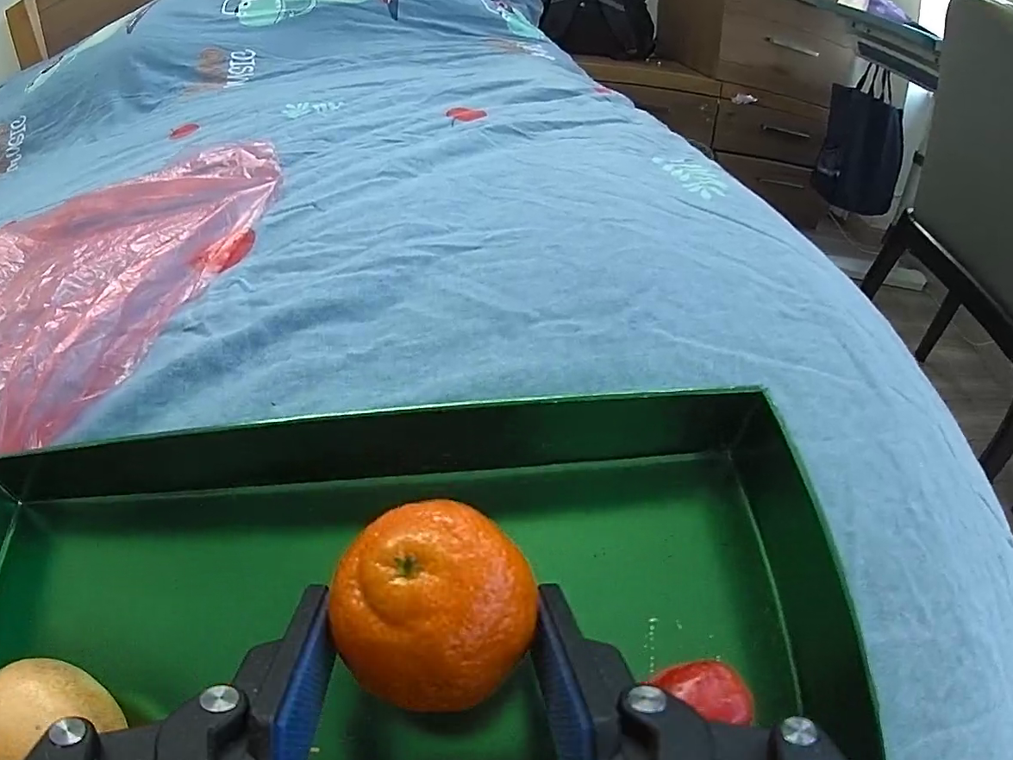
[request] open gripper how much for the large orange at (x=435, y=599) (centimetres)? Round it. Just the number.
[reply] 4
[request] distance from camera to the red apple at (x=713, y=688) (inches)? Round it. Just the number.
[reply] 4
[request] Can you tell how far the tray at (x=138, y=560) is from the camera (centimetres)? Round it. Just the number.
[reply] 16
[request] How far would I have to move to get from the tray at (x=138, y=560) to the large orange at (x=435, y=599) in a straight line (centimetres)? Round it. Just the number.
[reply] 12
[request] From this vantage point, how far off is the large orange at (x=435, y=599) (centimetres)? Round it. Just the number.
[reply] 9
